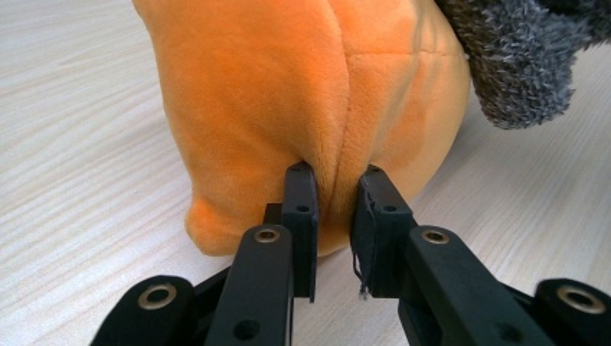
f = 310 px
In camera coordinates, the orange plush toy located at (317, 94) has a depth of 3.8 in.
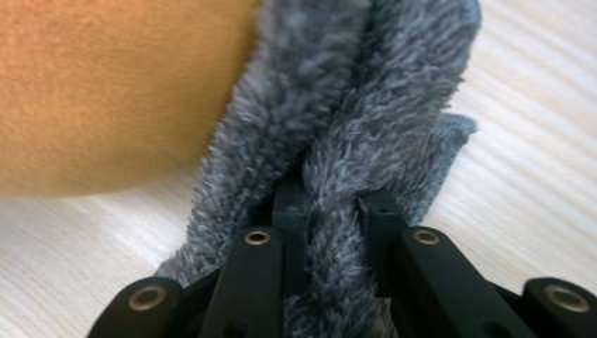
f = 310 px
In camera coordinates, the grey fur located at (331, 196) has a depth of 3.3 in.
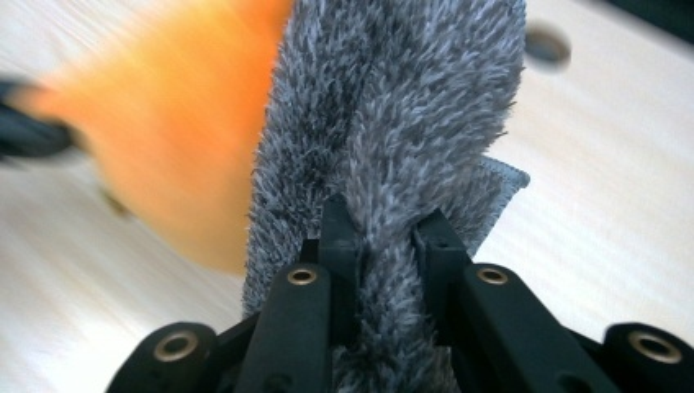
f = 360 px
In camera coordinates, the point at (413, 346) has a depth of 3.0 in.
